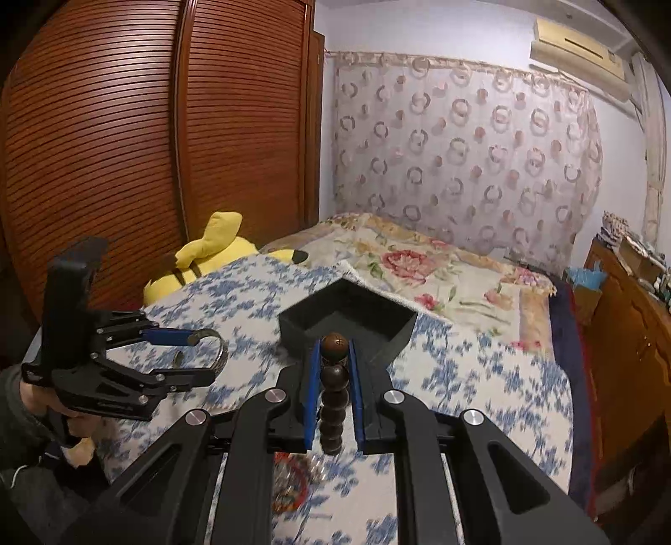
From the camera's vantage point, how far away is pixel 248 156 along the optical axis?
98.3 centimetres

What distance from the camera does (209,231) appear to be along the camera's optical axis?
66.7 centimetres

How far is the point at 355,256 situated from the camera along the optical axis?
1170mm

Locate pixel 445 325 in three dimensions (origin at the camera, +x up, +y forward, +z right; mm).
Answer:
(-68, 383, 178)

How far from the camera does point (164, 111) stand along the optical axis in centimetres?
60.0

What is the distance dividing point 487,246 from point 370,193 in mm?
1100

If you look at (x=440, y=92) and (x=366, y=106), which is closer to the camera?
(x=440, y=92)

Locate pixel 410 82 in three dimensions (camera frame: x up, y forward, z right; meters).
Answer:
(1.584, 1.515, 0.602)

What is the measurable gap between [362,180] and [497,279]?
1505mm

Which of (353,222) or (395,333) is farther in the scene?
(353,222)

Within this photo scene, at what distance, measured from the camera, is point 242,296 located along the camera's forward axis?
0.434 meters

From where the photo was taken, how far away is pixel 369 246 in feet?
4.181

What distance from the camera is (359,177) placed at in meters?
2.151

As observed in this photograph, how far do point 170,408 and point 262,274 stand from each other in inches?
12.52

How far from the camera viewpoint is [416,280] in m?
1.035

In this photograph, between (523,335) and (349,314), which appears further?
(523,335)

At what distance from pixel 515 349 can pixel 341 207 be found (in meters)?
2.242
